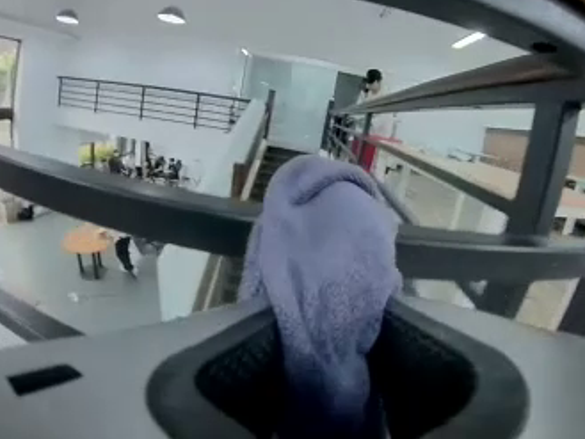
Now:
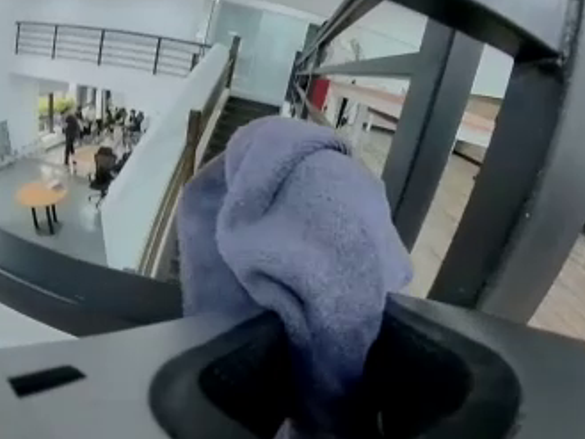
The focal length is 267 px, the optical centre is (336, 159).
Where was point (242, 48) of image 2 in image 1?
[277, 100]
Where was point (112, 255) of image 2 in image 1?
[166, 305]
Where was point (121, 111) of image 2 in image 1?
[160, 159]
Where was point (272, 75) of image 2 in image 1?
[306, 123]
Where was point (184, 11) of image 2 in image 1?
[221, 69]
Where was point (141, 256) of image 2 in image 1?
[193, 304]
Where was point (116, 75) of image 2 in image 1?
[157, 128]
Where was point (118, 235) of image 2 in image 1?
[173, 289]
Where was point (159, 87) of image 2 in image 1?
[200, 140]
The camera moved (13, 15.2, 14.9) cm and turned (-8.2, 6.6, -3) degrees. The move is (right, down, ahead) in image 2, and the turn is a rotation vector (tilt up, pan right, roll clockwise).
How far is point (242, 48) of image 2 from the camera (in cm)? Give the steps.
Same point in image 1: (277, 100)
Lens distortion: too large to triangulate
Depth by eye ≈ 715.9 cm
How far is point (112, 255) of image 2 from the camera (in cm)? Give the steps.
Same point in image 1: (166, 305)
Lens distortion: too large to triangulate
Depth by eye ≈ 208.5 cm
